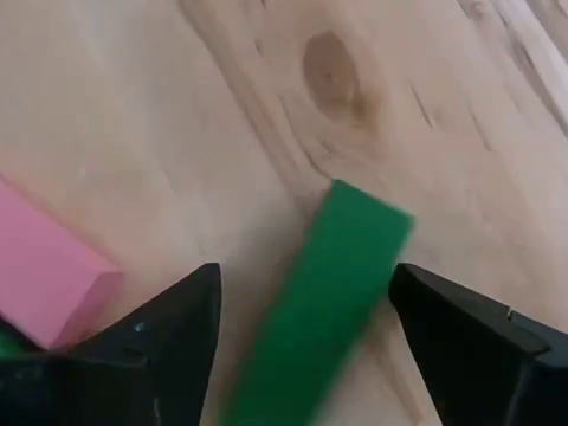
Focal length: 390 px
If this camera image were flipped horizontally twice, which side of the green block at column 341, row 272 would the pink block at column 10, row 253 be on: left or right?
left
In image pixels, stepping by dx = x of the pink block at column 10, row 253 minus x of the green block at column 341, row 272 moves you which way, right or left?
left
